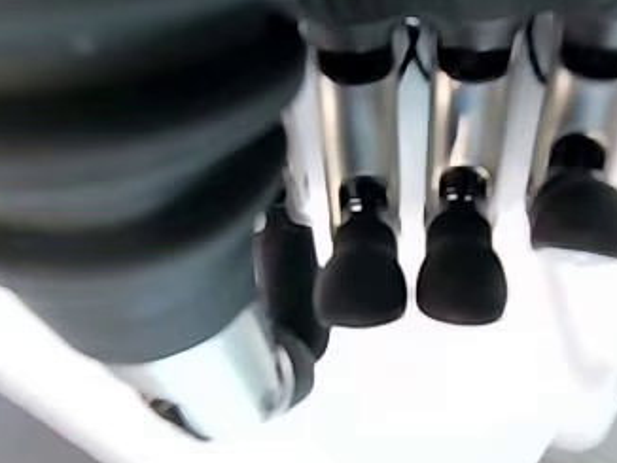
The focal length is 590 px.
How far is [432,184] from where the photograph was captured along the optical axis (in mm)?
129

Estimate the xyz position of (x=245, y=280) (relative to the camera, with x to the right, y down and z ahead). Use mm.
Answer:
(-9, 7, 86)

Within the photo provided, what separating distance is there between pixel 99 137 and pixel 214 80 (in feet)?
0.04

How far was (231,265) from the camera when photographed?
8.1 cm

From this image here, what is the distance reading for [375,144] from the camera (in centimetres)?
12.5

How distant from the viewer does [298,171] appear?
0.15 meters

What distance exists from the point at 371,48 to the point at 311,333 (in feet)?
0.22

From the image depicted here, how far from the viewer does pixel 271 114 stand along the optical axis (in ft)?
0.22

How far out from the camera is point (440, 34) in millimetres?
112

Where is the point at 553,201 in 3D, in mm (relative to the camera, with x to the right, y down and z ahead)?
(44, -6, 105)

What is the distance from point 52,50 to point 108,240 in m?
0.02

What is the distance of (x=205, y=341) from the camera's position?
90mm

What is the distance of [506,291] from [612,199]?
2.6cm

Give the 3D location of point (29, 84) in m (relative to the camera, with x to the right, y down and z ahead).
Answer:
(-0.023, -0.012, 0.056)

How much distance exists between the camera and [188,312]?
3.29 inches

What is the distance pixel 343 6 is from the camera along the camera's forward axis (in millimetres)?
92

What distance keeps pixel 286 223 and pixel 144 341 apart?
0.08m
